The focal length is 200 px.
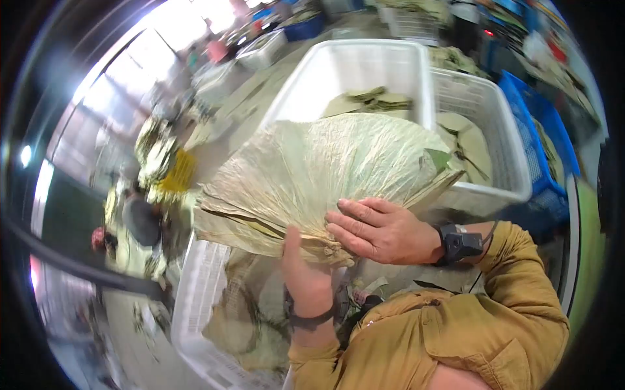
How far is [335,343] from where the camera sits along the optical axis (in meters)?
0.305

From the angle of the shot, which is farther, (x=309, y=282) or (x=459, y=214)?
(x=459, y=214)

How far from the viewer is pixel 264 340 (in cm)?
66.1

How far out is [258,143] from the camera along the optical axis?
379 millimetres

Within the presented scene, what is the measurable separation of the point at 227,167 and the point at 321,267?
9.99 inches

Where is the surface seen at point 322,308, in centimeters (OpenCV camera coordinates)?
(1.4, 17.0, 26.2)

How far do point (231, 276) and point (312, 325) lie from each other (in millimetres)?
681

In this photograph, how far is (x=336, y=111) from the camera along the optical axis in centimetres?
125.9

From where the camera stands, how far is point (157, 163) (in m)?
2.251

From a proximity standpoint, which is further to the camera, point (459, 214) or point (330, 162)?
point (459, 214)

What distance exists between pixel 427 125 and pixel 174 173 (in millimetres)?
2808

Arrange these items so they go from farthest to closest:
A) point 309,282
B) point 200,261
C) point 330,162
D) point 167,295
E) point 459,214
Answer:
point 167,295 → point 459,214 → point 200,261 → point 330,162 → point 309,282

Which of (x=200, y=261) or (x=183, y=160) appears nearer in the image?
(x=200, y=261)

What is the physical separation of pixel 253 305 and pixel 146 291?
8.405 feet

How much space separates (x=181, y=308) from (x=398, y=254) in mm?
905

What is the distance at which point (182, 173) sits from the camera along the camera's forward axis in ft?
7.862

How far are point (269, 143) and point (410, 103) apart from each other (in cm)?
109.4

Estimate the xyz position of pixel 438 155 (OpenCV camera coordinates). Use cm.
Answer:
(19.0, -5.8, 25.4)

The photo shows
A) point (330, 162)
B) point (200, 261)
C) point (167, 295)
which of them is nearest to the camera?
point (330, 162)

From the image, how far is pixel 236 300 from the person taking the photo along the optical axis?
0.752m

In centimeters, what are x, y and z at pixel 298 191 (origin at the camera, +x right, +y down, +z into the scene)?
(-2.2, -0.6, 31.4)

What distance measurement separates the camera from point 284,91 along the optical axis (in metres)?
0.831

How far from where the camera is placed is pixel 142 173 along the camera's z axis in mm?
2138
